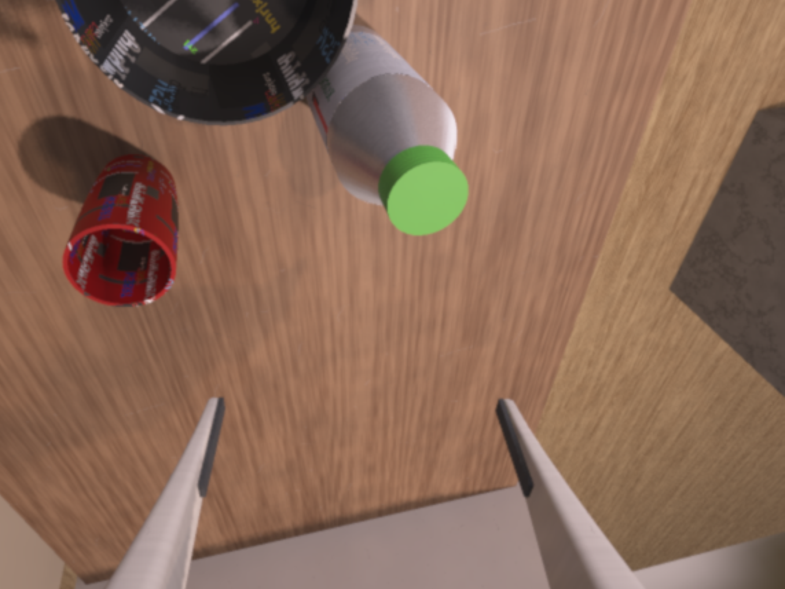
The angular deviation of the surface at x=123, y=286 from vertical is 0 degrees.
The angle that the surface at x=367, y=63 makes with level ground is 90 degrees.
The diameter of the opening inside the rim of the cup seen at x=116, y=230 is 4.5 centimetres.
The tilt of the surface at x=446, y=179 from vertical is 90 degrees.
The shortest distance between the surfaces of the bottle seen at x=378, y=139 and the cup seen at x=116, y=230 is 8.6 centimetres.
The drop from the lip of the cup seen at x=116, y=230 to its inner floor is 7.4 centimetres.
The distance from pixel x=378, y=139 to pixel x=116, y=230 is 17.6 centimetres.
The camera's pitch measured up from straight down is 45 degrees.
